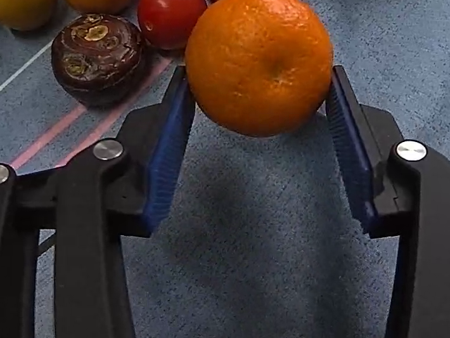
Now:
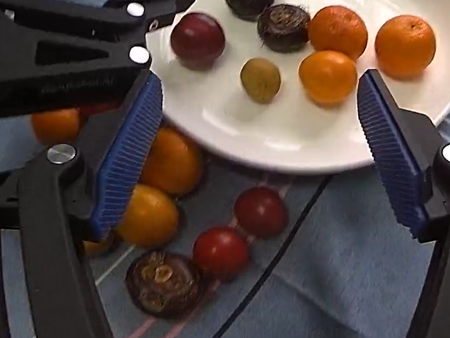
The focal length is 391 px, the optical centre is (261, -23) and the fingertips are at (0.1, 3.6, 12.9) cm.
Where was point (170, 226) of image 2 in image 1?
out of view
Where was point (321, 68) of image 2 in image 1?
out of view
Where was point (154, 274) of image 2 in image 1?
[85, 34]
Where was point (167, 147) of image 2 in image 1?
out of view
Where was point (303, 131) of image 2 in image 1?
out of view
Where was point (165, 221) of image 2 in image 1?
out of view
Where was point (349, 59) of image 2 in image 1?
out of view
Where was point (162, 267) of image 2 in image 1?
[98, 26]
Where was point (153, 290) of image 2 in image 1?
[79, 54]
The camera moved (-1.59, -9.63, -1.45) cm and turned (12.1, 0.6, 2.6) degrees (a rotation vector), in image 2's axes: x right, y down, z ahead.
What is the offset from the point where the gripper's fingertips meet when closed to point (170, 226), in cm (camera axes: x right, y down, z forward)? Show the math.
Match in image 1: out of view, so can't triangulate
Depth ≈ 17.5 cm
Right of the camera ≈ -4.9 cm
Down from the camera ≈ 13.3 cm
From the fingertips = (right, down, depth) - fingertips = (-4.9, 13.3, 17.5) - (0.1, 3.6, 12.9) = (-5.0, 9.7, 4.6) cm
Would the fingertips close on that exact spot? no
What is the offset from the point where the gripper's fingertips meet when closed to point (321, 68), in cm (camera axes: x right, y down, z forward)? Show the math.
Match in image 1: out of view, so can't triangulate
Depth ≈ 24.4 cm
Right of the camera ≈ 3.9 cm
Down from the camera ≈ 5.8 cm
From the fingertips = (right, down, depth) - fingertips = (3.9, 5.8, 24.4) - (0.1, 3.6, 12.9) = (3.8, 2.2, 11.5) cm
Would the fingertips close on that exact spot? no
